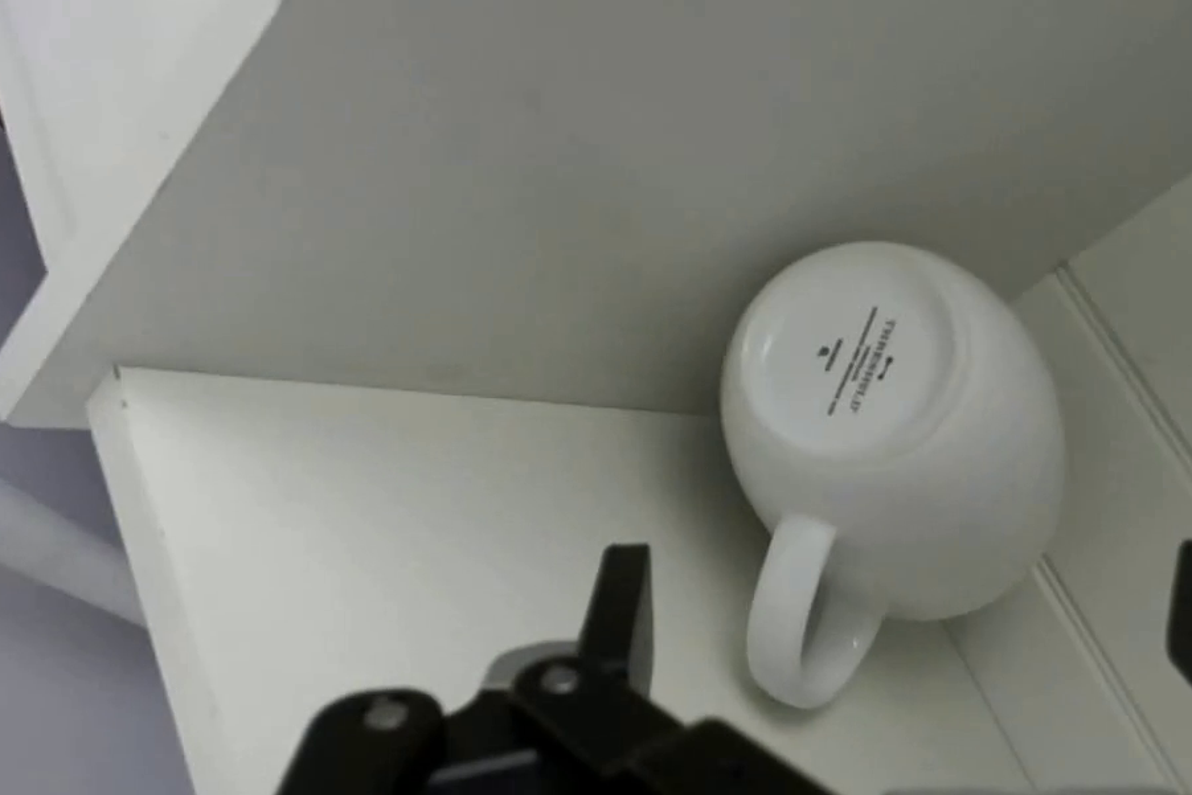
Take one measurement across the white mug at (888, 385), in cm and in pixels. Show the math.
True size ≈ 11.2 cm
Edge pixels: (873, 242), (913, 619)
Size in the image = sqrt((913 - 873)^2 + (619 - 242)^2) = 379 px
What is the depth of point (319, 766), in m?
0.099
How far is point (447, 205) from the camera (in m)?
0.179
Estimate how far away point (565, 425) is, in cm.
26.8
